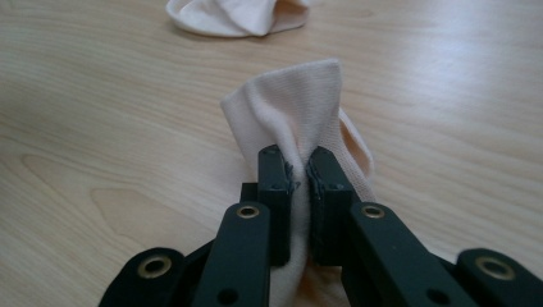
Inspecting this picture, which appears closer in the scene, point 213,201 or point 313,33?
point 213,201

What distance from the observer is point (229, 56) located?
209 mm

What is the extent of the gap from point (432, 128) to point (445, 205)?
0.048m

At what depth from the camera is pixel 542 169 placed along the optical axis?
0.142 metres

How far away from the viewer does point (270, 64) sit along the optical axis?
0.201 m

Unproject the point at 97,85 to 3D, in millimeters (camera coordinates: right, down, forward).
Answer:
(-126, -50, 201)

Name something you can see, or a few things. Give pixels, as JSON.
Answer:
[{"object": "sock", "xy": [301, 109]}]

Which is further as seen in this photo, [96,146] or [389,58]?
[389,58]

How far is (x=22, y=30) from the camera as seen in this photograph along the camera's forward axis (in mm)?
250

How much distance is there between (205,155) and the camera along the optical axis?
160 mm

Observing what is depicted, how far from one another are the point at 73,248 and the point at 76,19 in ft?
0.736

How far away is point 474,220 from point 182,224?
0.140m

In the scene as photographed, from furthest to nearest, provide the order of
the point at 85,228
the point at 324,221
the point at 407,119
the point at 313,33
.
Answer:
the point at 313,33, the point at 407,119, the point at 85,228, the point at 324,221

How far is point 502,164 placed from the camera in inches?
5.72

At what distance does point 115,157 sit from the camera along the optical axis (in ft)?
0.537

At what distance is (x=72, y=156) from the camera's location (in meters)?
0.166

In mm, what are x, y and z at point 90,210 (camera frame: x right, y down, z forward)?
(-95, 30, 145)

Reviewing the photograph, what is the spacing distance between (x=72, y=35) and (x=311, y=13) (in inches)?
8.20
